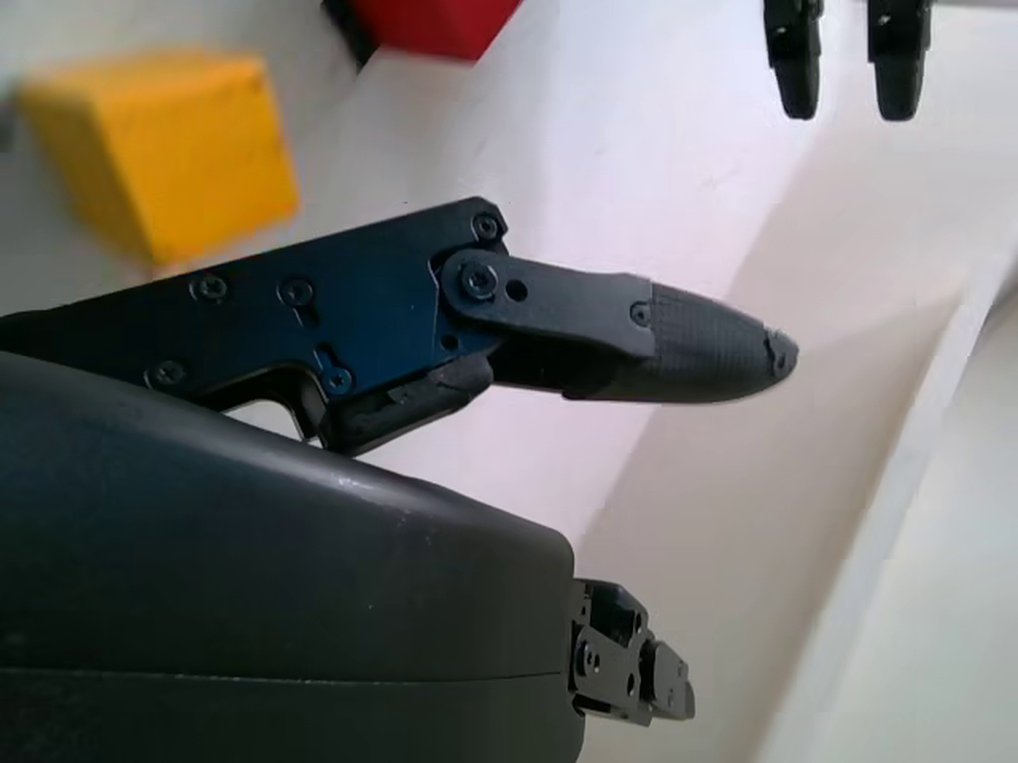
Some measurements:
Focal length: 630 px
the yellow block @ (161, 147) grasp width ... 65 mm
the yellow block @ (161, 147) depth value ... 161 mm
